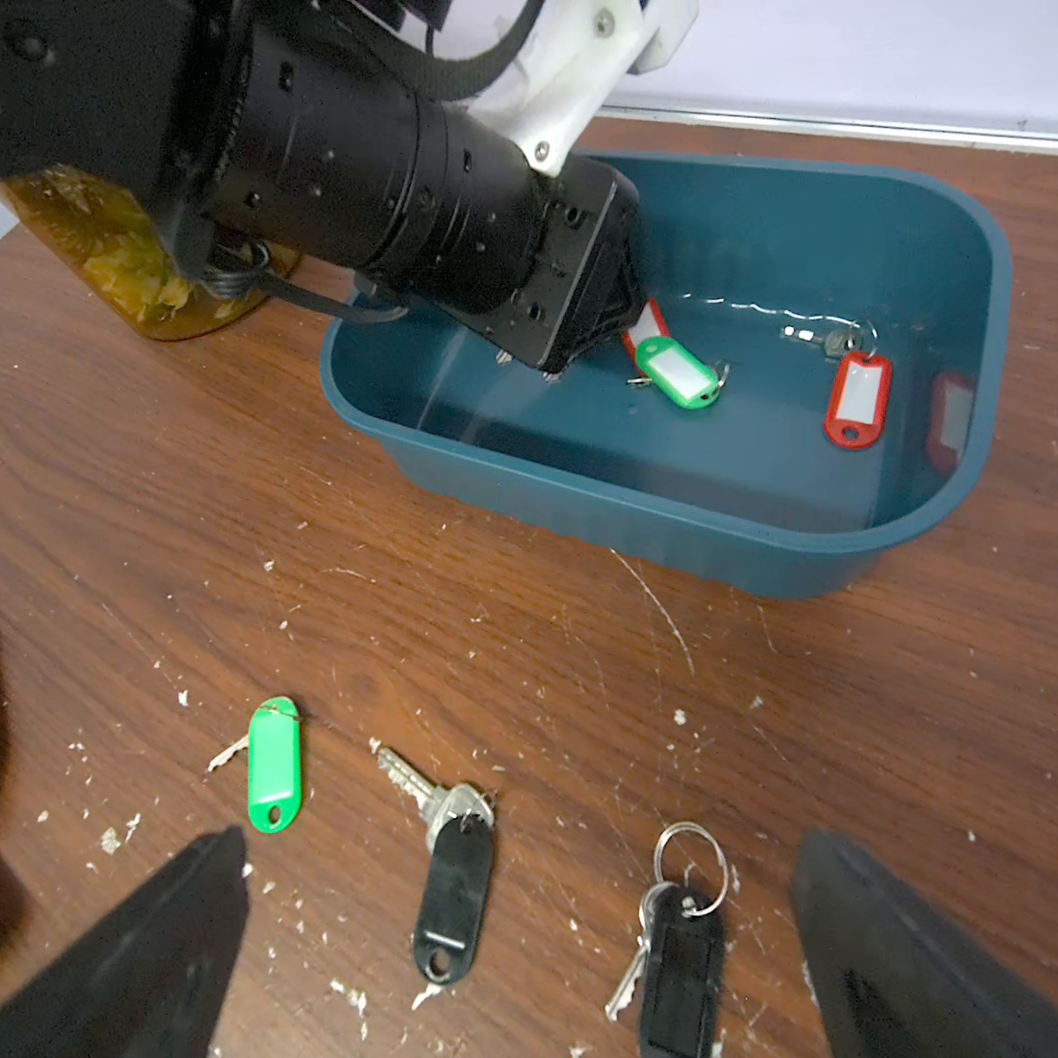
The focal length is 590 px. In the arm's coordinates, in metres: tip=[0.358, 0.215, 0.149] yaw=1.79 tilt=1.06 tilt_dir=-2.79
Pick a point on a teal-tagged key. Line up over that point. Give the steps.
Teal-tagged key: at (666, 361)
Where the gripper would land: (581, 912)
Error right in the picture ~ 0.060 m
Error up in the picture ~ 0.212 m
Picture right, in the arm's axes = (cos(yaw), sin(yaw)) = (cos(1.79), sin(1.79)) = (-0.217, 0.976)
Picture up, in the arm's axes = (-sin(yaw), cos(yaw)) = (-0.976, -0.217)
Move = error right * picture right + error up * picture up = 0.060 * (-0.217, 0.976) + 0.212 * (-0.976, -0.217) = (-0.220, 0.013) m
New position = tip + move = (0.358, 0.215) + (-0.220, 0.013) = (0.138, 0.228) m
Length of the move = sqrt((-0.220)**2 + 0.013**2) = 0.220 m
Already lined up (within 0.02 m)? 0.220 >= 0.02, so no
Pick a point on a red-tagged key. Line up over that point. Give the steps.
Red-tagged key: at (853, 424)
Where the gripper would land: (581, 912)
Error right in the picture ~ 0.132 m
Error up in the picture ~ 0.168 m
Picture right, in the arm's axes = (cos(yaw), sin(yaw)) = (cos(1.79), sin(1.79)) = (-0.217, 0.976)
Picture up, in the arm's axes = (-sin(yaw), cos(yaw)) = (-0.976, -0.217)
Move = error right * picture right + error up * picture up = 0.132 * (-0.217, 0.976) + 0.168 * (-0.976, -0.217) = (-0.193, 0.092) m
New position = tip + move = (0.358, 0.215) + (-0.193, 0.092) = (0.165, 0.307) m
Length of the move = sqrt((-0.193)**2 + 0.092**2) = 0.214 m
Already lined up (within 0.02 m)? 0.214 >= 0.02, so no
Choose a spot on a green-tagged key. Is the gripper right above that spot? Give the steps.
Green-tagged key: at (271, 751)
Where the gripper would land: (581, 912)
Error right in the picture ~ -0.125 m
Error up in the picture ~ 0.055 m
Picture right, in the arm's axes = (cos(yaw), sin(yaw)) = (cos(1.79), sin(1.79)) = (-0.217, 0.976)
Picture up, in the arm's axes = (-sin(yaw), cos(yaw)) = (-0.976, -0.217)
Move = error right * picture right + error up * picture up = -0.125 * (-0.217, 0.976) + 0.055 * (-0.976, -0.217) = (-0.027, -0.134) m
New position = tip + move = (0.358, 0.215) + (-0.027, -0.134) = (0.331, 0.081) m
Length of the move = sqrt((-0.027)**2 + (-0.134)**2) = 0.137 m
Lined up (within 0.02 m)? 0.137 >= 0.02, so no
